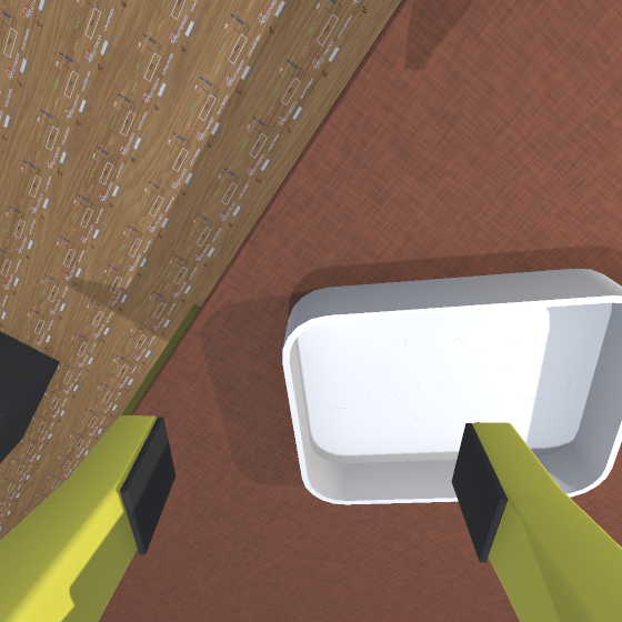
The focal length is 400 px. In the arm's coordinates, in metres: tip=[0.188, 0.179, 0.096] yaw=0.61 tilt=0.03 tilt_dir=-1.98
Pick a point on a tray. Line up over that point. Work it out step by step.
Tray: pixel (451, 374)
Where the gripper would land: (325, 214)
Error right in the picture ≈ 0.099 m
Error up in the picture ≈ -0.119 m
Picture right, in the arm's axes = (cos(yaw), sin(yaw)) = (cos(0.61), sin(0.61)) = (0.820, 0.573)
Picture up, in the arm's axes = (-sin(yaw), cos(yaw)) = (-0.573, 0.820)
Move = error right × picture right + error up × picture up = 0.099 × (0.820, 0.573) + (-0.119) × (-0.573, 0.820) = (0.149, -0.041) m
Target = tip + move = (0.188, 0.179) + (0.149, -0.041) = (0.337, 0.138) m
Distance to move = √(0.149² + (-0.041)²) = 0.155 m
Already lined up (within 0.02 m)? 0.155 ≥ 0.02, so no
